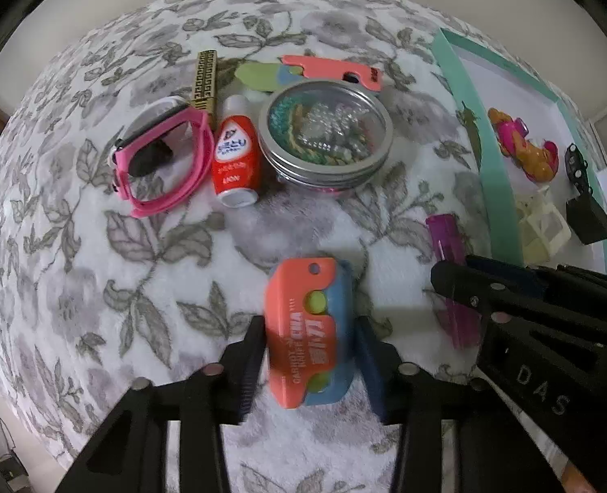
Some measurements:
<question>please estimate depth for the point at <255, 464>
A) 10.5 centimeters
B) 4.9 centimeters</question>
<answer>A</answer>
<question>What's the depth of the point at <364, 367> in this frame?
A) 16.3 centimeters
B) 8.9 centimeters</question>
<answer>B</answer>
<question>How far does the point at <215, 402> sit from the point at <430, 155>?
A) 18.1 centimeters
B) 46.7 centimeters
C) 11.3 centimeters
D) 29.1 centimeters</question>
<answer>A</answer>
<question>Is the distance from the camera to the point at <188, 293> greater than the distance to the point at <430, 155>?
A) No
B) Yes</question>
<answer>A</answer>
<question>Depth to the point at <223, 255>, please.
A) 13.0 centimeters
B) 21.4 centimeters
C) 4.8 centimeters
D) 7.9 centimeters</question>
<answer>A</answer>
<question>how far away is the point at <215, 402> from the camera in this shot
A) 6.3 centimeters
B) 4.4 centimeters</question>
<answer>A</answer>
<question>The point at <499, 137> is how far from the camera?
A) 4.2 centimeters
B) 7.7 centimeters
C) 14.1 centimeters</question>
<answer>C</answer>
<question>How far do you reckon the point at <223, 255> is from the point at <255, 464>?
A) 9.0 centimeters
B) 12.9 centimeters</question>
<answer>B</answer>
